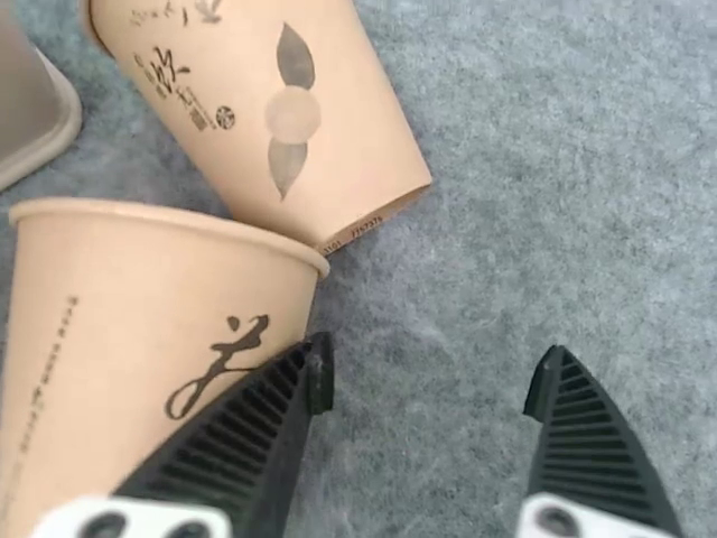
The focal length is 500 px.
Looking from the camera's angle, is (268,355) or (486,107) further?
(486,107)

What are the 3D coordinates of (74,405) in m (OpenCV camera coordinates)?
(-0.054, 0.025, 0.092)

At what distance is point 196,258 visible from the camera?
0.093 m

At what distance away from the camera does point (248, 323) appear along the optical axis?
101mm

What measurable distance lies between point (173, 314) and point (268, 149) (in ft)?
0.156

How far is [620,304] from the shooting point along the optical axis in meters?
0.188

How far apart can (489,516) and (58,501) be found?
4.78 inches

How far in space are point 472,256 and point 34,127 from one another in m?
0.146

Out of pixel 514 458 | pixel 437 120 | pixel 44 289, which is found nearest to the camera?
pixel 44 289

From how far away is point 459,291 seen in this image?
0.176 meters

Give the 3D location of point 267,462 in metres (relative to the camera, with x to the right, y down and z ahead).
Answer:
(-0.017, 0.033, 0.086)

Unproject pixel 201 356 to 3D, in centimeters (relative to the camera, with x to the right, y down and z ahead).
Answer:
(-3.2, 1.6, 9.6)

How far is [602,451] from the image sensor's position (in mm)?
94

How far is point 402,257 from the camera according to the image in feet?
0.575

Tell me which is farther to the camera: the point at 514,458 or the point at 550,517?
the point at 514,458

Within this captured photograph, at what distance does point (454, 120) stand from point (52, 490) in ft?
0.552

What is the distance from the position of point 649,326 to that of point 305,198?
142mm

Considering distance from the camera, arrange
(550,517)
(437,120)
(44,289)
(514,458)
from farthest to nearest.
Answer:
1. (437,120)
2. (514,458)
3. (44,289)
4. (550,517)

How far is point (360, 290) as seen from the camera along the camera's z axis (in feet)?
0.556

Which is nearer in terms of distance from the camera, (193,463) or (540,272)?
(193,463)

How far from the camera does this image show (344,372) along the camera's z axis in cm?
16.1

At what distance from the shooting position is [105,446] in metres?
0.090

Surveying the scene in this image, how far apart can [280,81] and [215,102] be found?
1.7cm
